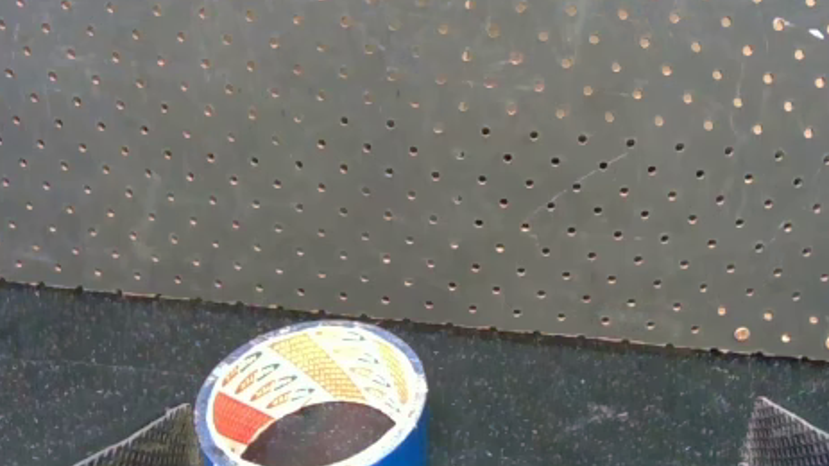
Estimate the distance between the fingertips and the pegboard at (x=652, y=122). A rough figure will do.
~24 cm.
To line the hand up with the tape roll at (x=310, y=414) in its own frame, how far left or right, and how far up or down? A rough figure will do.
8 cm left, 14 cm down.
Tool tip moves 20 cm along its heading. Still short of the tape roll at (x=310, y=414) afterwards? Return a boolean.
False
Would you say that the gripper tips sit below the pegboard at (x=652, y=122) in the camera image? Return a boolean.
True.
